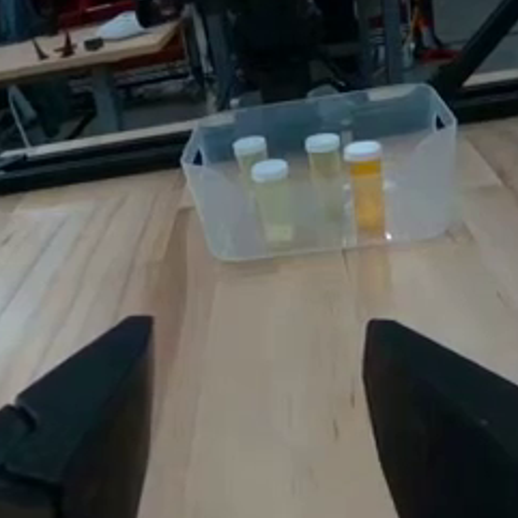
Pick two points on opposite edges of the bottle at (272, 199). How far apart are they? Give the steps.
Physical span ~ 6.3 cm
Edge pixels: (268, 159), (277, 243)
Apparent span = sqrt((277 - 268)**2 + (243 - 159)**2) = 84 px
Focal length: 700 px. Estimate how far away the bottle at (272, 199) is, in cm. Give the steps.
Distance from the camera = focal length * physical span / apparent span = 700 * 6.3 / 84 = 52.5 cm
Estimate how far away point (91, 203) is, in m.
0.711
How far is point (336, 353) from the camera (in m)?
0.404
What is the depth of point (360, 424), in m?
0.346
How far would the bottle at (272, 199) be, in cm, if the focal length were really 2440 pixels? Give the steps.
Distance from the camera = focal length * physical span / apparent span = 2440 * 6.3 / 84 = 183.0 cm
